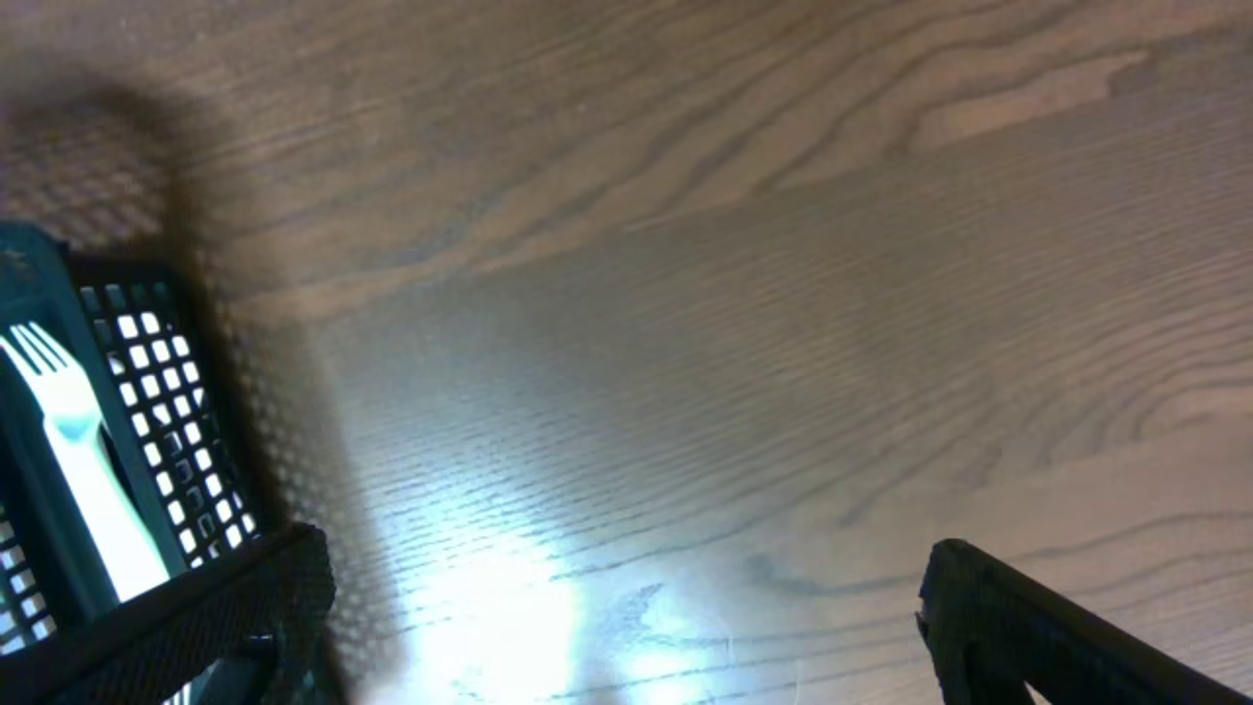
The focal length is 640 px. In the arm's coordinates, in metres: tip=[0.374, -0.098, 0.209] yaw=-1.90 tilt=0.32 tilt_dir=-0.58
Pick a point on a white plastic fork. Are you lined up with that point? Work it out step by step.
White plastic fork: pixel (53, 375)
Going straight down, the gripper lands at: (587, 366)
Gap right in the picture ≈ -0.240 m
Gap up in the picture ≈ -0.001 m
Picture right, in the arm's axes = (cos(yaw), sin(yaw)) = (cos(-1.90), sin(-1.90)) = (-0.323, -0.946)
Picture up, in the arm's axes = (-sin(yaw), cos(yaw)) = (0.946, -0.323)
Move = gap right × picture right + gap up × picture up = -0.240 × (-0.323, -0.946) + (-0.001) × (0.946, -0.323) = (0.077, 0.227) m
New position = tip + move = (0.374, -0.098) + (0.077, 0.227) = (0.451, 0.129) m
Length of the move = √(0.077² + 0.227²) = 0.240 m
Lined up (within 0.02 m)? 0.240 ≥ 0.02, so no
